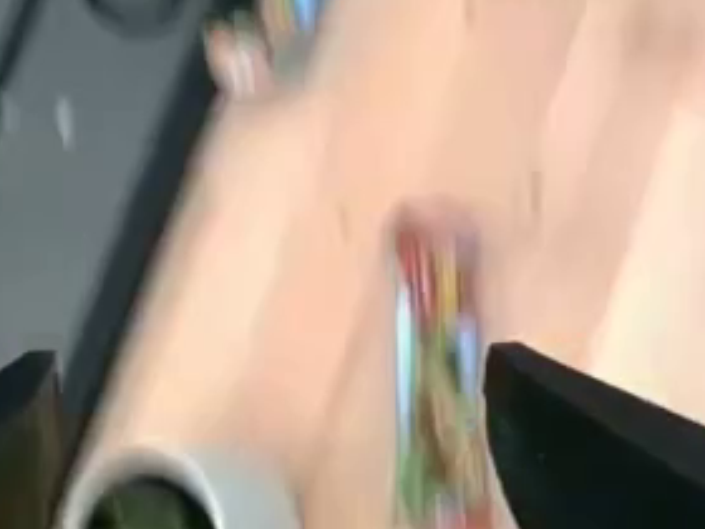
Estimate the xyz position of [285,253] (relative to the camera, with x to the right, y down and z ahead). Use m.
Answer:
(-0.033, -0.006, 0.392)

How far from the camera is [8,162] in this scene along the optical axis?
1.589 m

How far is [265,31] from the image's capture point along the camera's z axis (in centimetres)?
38.8

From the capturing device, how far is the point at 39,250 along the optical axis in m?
1.515

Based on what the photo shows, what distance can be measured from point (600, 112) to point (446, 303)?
10.2 cm

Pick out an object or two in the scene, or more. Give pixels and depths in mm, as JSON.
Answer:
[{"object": "red-orange bar", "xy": [436, 374], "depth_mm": 336}]

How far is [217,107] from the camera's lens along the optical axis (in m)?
0.422

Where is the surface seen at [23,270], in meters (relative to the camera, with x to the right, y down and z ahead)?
(-0.644, 0.014, 1.517)

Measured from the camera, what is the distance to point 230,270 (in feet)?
1.315

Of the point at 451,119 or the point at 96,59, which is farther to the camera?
the point at 96,59

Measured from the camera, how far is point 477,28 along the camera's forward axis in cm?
38.2

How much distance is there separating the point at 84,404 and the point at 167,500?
0.112m

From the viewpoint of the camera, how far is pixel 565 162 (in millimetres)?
358

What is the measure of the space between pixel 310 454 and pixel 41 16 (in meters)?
1.554

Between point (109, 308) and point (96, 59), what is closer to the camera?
point (109, 308)

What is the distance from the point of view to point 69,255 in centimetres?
148.9

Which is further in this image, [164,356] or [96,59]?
[96,59]

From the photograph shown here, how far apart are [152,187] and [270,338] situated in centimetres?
10.0
